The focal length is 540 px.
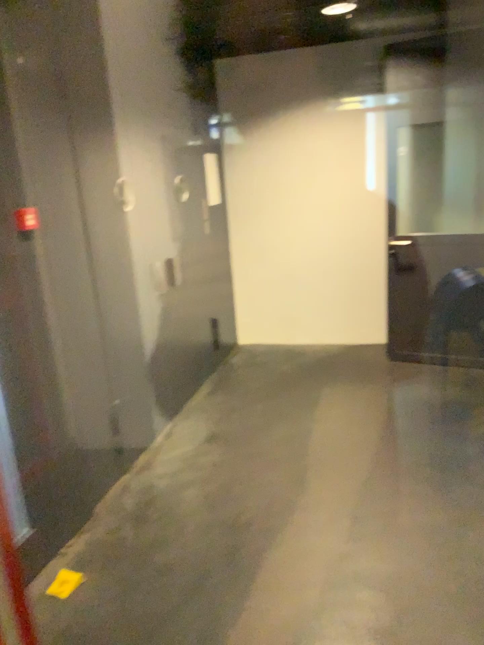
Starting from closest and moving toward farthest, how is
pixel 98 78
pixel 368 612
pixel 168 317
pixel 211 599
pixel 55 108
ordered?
pixel 368 612 < pixel 211 599 < pixel 55 108 < pixel 98 78 < pixel 168 317

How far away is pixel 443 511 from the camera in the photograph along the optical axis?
2.53m

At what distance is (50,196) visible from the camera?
254 centimetres

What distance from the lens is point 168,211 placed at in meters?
4.00

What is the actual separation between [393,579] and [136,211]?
2.46 meters

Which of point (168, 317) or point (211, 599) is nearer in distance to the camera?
point (211, 599)

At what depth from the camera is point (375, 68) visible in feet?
14.2

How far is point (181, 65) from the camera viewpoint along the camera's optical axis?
13.8ft

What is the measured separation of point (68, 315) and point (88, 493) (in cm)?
94

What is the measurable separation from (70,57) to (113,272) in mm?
1127

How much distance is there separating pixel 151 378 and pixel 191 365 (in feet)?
2.39

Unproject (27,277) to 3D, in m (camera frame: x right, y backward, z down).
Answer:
(-0.90, -2.30, -0.16)

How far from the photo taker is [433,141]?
14.1ft

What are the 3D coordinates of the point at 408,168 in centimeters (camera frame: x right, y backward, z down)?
(136, -442, -119)

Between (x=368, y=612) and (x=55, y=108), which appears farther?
(x=55, y=108)

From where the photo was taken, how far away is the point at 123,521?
269cm

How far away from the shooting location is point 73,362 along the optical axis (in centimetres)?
273

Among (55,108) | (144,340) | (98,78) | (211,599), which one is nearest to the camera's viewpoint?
(211,599)

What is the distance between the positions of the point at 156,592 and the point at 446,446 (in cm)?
177

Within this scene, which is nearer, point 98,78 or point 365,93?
point 98,78

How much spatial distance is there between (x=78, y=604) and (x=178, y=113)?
340 centimetres

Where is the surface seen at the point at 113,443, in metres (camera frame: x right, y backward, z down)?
(-0.74, -3.13, 0.74)

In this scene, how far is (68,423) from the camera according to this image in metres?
2.68
